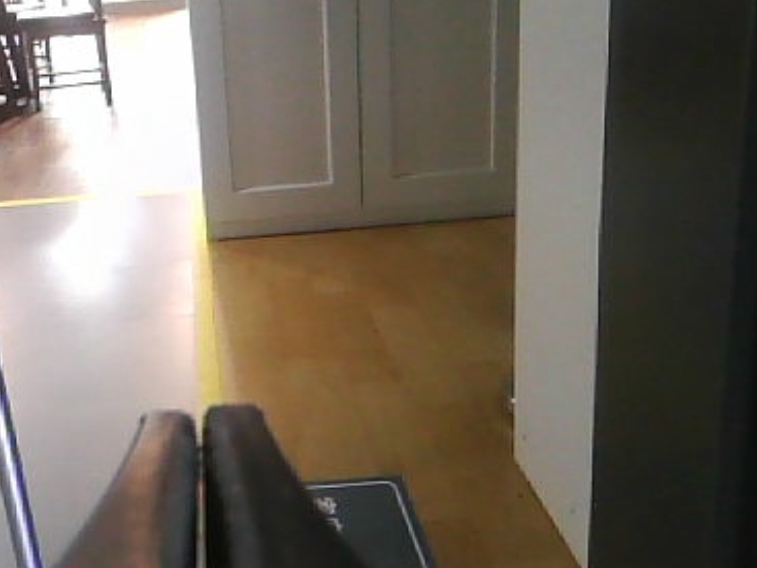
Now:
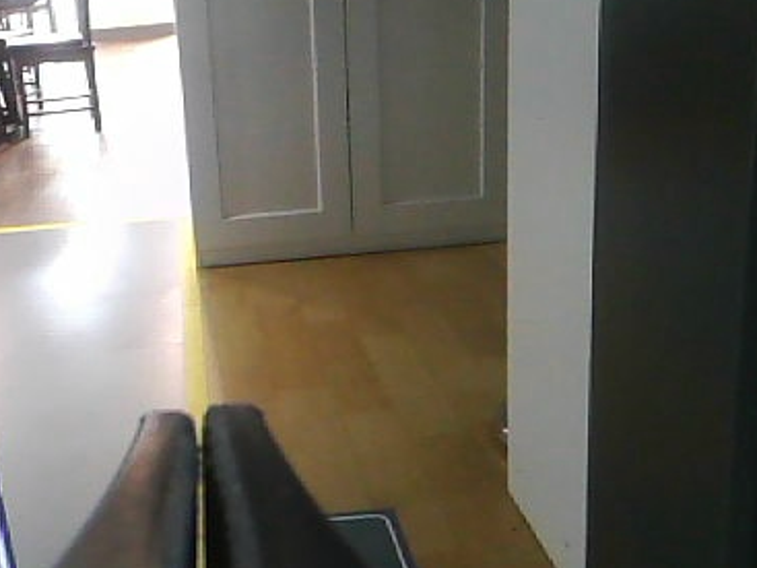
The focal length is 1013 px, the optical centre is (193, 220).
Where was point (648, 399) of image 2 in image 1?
[654, 366]
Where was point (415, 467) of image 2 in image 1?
[423, 436]
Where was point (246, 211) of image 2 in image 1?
[257, 184]
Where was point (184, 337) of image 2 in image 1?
[195, 308]
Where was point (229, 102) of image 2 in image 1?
[241, 75]
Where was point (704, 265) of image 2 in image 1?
[710, 232]
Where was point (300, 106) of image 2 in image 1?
[311, 79]
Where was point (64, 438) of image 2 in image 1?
[77, 407]
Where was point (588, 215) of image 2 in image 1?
[598, 186]
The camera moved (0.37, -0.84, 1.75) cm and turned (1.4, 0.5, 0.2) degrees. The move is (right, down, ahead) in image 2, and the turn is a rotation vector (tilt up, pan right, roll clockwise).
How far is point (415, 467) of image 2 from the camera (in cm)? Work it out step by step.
Match in image 1: (423, 436)
Lens distortion: small
With the camera's turn undone = (423, 436) rotated by (-1.4, -0.5, -0.2) degrees = (416, 461)
Disparity in y = 461 - 467 = -6 px, too small to triangulate
Estimated depth ≈ 188.0 cm
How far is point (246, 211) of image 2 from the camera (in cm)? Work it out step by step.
Match in image 1: (257, 184)
Lens distortion: small
With the camera's turn undone = (257, 184) rotated by (-1.4, -0.5, -0.2) degrees = (248, 209)
Disparity in x = 248 - 246 = 2 px, too small to triangulate
Estimated depth ≈ 303.6 cm
